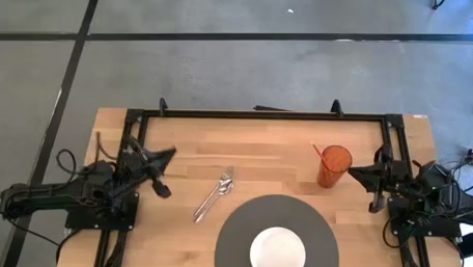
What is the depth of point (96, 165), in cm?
78.0
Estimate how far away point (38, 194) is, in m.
0.847
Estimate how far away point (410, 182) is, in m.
0.842
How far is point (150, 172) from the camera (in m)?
0.850
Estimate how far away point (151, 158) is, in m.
0.866
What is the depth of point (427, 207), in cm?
91.2
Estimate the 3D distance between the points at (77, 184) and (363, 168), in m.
0.747
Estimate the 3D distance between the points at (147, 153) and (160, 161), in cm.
3.8
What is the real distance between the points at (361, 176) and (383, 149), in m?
0.095
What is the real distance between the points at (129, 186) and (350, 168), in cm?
57.8
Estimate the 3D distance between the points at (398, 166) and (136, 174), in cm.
64.1
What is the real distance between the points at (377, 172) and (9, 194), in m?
0.996
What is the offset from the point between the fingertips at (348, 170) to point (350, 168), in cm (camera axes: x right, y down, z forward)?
0.4, -0.6, -0.4
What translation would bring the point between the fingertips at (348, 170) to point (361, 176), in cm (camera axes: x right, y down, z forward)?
3.1, 1.3, -1.7
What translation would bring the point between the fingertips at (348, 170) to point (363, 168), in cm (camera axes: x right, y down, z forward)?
3.9, -0.6, -0.8
